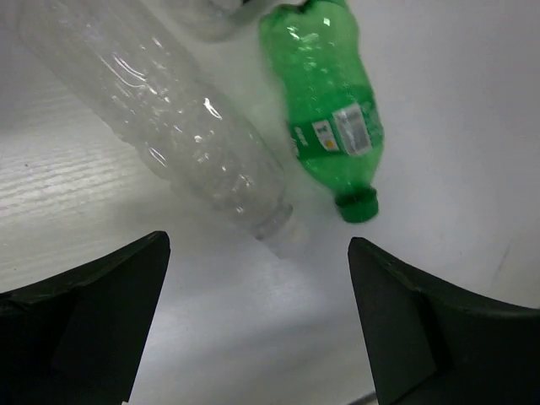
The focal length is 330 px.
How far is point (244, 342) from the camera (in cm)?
25.5
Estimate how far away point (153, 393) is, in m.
0.24
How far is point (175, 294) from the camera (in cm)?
23.6
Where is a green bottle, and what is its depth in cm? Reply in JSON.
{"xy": [310, 38], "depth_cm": 19.6}
